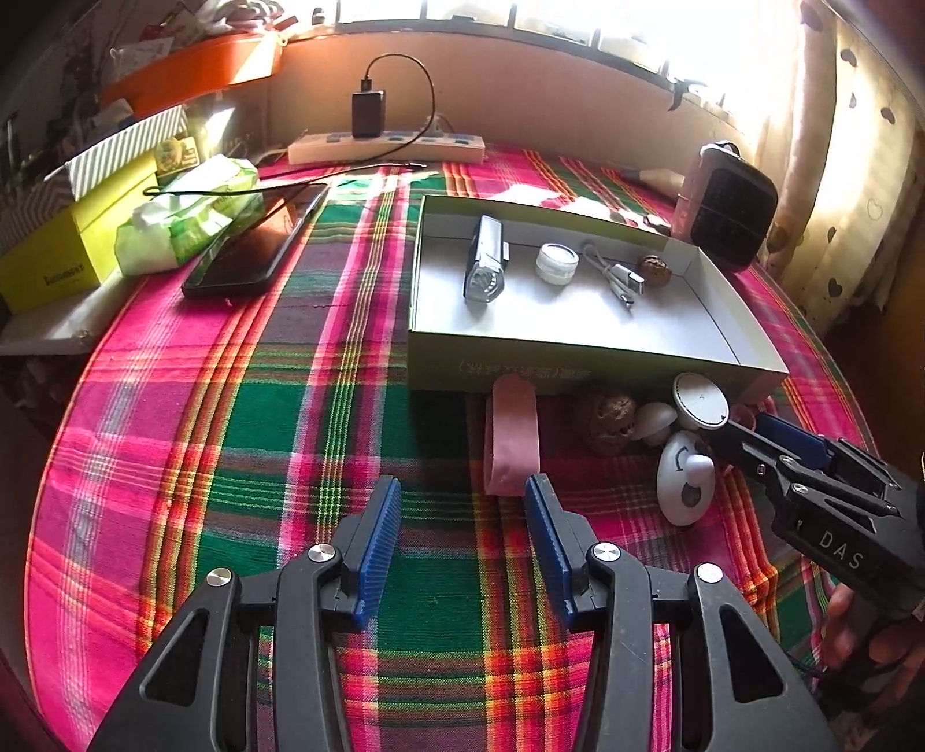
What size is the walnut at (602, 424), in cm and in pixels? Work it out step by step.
True size ≈ 2.7 cm
Opposite edges: (599, 454), (607, 390)
Apparent size = √((607 - 599)² + (454 - 390)²) = 64 px
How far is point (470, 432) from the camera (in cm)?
15.4
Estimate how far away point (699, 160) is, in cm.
24.3
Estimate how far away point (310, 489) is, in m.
0.129
